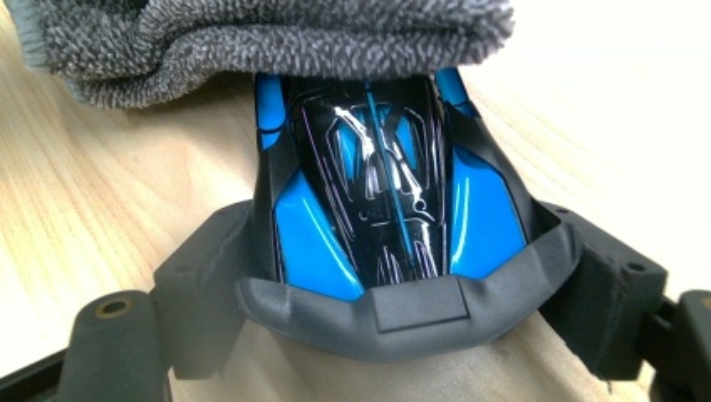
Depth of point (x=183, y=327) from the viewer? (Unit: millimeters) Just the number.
61
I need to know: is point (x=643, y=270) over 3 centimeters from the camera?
yes
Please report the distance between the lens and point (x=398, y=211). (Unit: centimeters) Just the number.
7.2
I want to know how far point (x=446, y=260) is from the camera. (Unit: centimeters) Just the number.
6.9
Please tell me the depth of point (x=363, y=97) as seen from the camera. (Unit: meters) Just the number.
0.081
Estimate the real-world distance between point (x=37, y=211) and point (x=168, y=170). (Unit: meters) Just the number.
0.042
